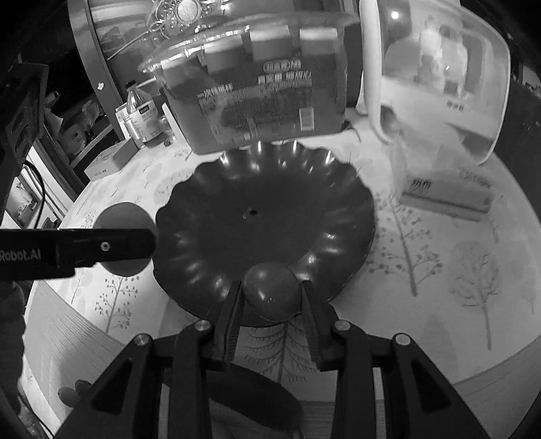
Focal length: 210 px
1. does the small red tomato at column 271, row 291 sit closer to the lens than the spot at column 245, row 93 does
Yes.
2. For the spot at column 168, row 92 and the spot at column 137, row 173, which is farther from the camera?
The spot at column 137, row 173.
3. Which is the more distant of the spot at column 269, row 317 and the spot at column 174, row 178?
The spot at column 174, row 178.
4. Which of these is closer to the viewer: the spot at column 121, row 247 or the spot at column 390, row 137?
The spot at column 121, row 247.
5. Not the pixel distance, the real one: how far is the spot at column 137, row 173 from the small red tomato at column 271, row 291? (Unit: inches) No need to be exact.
About 17 inches.
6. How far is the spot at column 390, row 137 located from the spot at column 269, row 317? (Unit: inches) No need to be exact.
About 13 inches.
